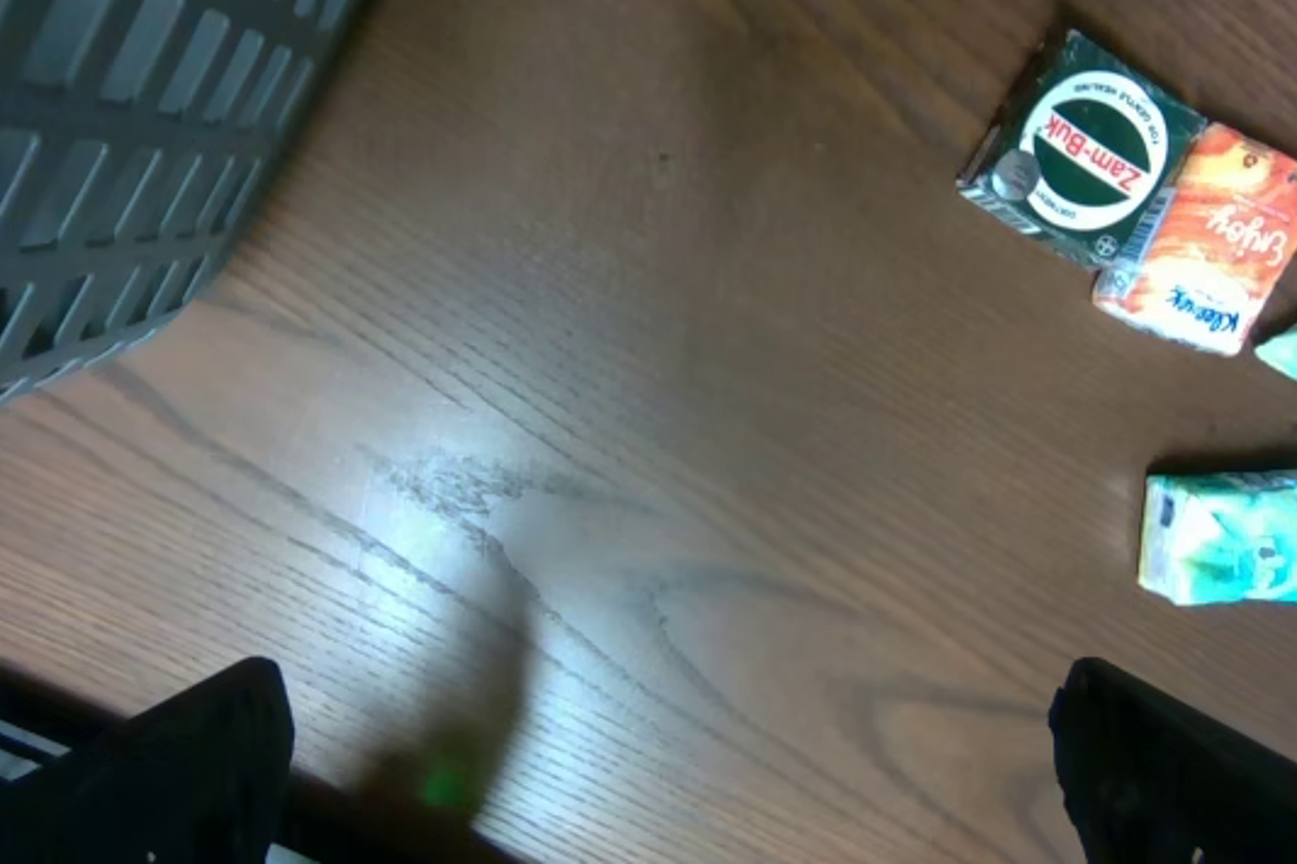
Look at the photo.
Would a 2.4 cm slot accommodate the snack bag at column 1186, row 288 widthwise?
No.
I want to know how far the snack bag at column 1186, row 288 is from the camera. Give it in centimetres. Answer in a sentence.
The image puts the snack bag at column 1186, row 288 at a depth of 29.4 cm.
